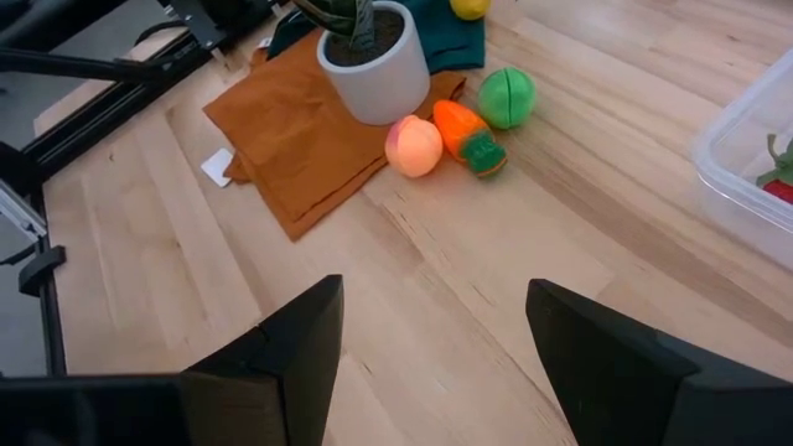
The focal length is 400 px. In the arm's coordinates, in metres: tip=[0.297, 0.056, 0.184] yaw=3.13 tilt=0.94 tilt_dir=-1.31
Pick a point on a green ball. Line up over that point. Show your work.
Green ball: pixel (508, 92)
Going straight down, the gripper lands at: (508, 392)
Error right in the image ≈ 0.035 m
Error up in the image ≈ 0.224 m
Image right, in the arm's axes = (cos(yaw), sin(yaw)) = (cos(3.13), sin(3.13)) = (-1.000, 0.012)
Image up, in the arm's axes = (-sin(yaw), cos(yaw)) = (-0.012, -1.000)
Move = error right * image right + error up * image up = 0.035 * (-1.000, 0.012) + 0.224 * (-0.012, -1.000) = (-0.038, -0.224) m
Goal = tip + move = (0.297, 0.056) + (-0.038, -0.224) = (0.259, -0.168) m
Distance to move = sqrt((-0.038)^2 + (-0.224)^2) = 0.227 m
Lined up already (within 0.02 m)? 0.227 >= 0.02, so no
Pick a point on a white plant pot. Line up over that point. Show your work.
White plant pot: pixel (384, 86)
Going straight down, the gripper lands at: (508, 392)
Error right in the image ≈ -0.070 m
Error up in the image ≈ 0.259 m
Image right, in the arm's axes = (cos(yaw), sin(yaw)) = (cos(3.13), sin(3.13)) = (-1.000, 0.012)
Image up, in the arm's axes = (-sin(yaw), cos(yaw)) = (-0.012, -1.000)
Move = error right * image right + error up * image up = -0.070 * (-1.000, 0.012) + 0.259 * (-0.012, -1.000) = (0.067, -0.260) m
Goal = tip + move = (0.297, 0.056) + (0.067, -0.260) = (0.364, -0.204) m
Distance to move = sqrt(0.067^2 + (-0.260)^2) = 0.268 m
Lined up already (within 0.02 m)? 0.268 >= 0.02, so no
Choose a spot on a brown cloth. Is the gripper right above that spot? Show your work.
Brown cloth: pixel (310, 155)
Going straight down, the gripper lands at: (508, 392)
Error right in the image ≈ -0.167 m
Error up in the image ≈ 0.235 m
Image right, in the arm's axes = (cos(yaw), sin(yaw)) = (cos(3.13), sin(3.13)) = (-1.000, 0.012)
Image up, in the arm's axes = (-sin(yaw), cos(yaw)) = (-0.012, -1.000)
Move = error right * image right + error up * image up = -0.167 * (-1.000, 0.012) + 0.235 * (-0.012, -1.000) = (0.164, -0.237) m
Goal = tip + move = (0.297, 0.056) + (0.164, -0.237) = (0.461, -0.181) m
Distance to move = sqrt(0.164^2 + (-0.237)^2) = 0.288 m
Lined up (within 0.02 m)? 0.288 >= 0.02, so no
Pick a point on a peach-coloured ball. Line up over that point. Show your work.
Peach-coloured ball: pixel (414, 143)
Going straight down, the gripper lands at: (508, 392)
Error right in the image ≈ -0.046 m
Error up in the image ≈ 0.191 m
Image right, in the arm's axes = (cos(yaw), sin(yaw)) = (cos(3.13), sin(3.13)) = (-1.000, 0.012)
Image up, in the arm's axes = (-sin(yaw), cos(yaw)) = (-0.012, -1.000)
Move = error right * image right + error up * image up = -0.046 * (-1.000, 0.012) + 0.191 * (-0.012, -1.000) = (0.044, -0.192) m
Goal = tip + move = (0.297, 0.056) + (0.044, -0.192) = (0.341, -0.136) m
Distance to move = sqrt(0.044^2 + (-0.192)^2) = 0.197 m
Lined up already (within 0.02 m)? 0.197 >= 0.02, so no
